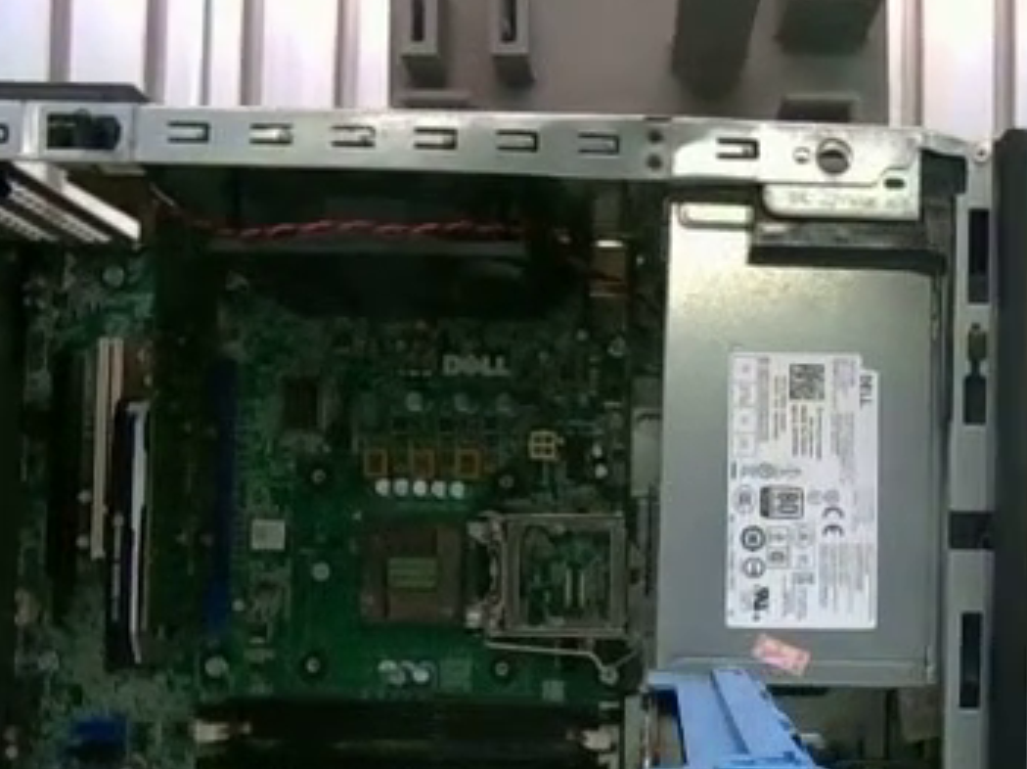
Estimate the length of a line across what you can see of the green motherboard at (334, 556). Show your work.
Actual size ~ 24.6 cm
Opposite edges: (20, 544), (636, 568)
Apparent size = sqrt((636 - 20)**2 + (568 - 544)**2) = 616 px
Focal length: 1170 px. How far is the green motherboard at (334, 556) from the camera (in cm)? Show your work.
Distance from the camera = focal length * actual size / apparent size = 1170 * 24.6 / 616 = 46.7 cm
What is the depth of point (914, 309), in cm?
33.0
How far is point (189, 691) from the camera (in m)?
0.460
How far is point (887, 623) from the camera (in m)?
0.327
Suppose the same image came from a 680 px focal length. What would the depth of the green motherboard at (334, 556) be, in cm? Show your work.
Distance from the camera = focal length * actual size / apparent size = 680 * 24.6 / 616 = 27.2 cm
